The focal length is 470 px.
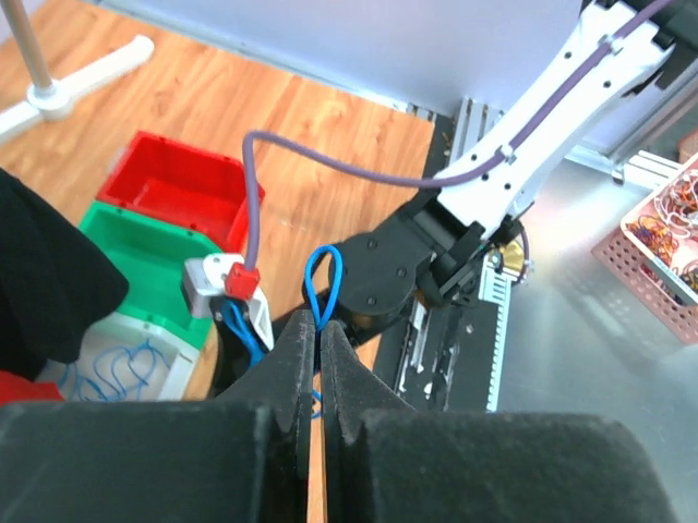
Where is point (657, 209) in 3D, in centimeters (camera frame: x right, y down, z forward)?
(49.3, -8.3, 78.3)

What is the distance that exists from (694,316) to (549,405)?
250mm

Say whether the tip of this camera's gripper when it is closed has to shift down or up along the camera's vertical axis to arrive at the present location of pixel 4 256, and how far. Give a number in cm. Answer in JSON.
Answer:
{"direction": "up", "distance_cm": 2.3}

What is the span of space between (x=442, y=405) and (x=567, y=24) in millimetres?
586

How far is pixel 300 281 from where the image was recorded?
0.639m

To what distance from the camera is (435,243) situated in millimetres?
378

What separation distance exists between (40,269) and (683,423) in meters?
0.785

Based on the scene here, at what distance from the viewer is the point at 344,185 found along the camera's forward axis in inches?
28.62

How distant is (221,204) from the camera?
662 millimetres

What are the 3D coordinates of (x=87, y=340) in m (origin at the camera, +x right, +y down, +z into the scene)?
(-0.310, 0.094, 0.536)

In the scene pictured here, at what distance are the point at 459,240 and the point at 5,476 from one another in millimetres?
363

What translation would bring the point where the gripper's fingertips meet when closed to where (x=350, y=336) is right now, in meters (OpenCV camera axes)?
(0.011, 0.039, 0.223)

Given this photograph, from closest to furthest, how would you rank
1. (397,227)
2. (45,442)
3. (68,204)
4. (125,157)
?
(45,442) < (397,227) < (125,157) < (68,204)

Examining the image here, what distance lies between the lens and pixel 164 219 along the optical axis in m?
0.570

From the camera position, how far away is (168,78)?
0.749 meters

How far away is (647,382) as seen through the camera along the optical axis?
680mm

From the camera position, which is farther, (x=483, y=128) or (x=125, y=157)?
(x=483, y=128)

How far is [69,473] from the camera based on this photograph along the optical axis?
0.099ft

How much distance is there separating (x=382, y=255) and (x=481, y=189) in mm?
108

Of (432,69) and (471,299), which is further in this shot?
(432,69)

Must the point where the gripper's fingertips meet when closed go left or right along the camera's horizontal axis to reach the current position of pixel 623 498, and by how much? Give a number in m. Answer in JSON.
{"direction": "right", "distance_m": 0.028}

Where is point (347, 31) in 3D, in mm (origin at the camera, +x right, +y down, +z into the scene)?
(-4, -398, 815)

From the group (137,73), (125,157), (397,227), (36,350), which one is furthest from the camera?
(137,73)

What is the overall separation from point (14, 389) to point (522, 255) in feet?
2.111

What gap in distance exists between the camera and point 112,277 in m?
0.418

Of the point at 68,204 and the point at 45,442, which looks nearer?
the point at 45,442

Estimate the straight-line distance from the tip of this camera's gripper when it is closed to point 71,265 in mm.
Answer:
280
